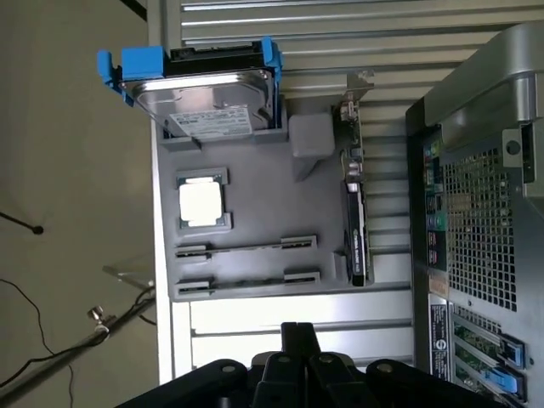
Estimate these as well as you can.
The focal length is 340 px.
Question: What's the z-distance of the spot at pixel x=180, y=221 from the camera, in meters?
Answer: 0.347

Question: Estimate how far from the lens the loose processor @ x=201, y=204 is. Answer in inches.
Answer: 13.5

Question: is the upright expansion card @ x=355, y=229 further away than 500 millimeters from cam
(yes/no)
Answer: no

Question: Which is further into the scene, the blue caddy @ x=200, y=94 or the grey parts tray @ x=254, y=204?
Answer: grey parts tray

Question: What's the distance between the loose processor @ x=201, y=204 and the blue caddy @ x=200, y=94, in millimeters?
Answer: 136

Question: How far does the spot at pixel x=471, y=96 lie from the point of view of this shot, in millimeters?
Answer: 239

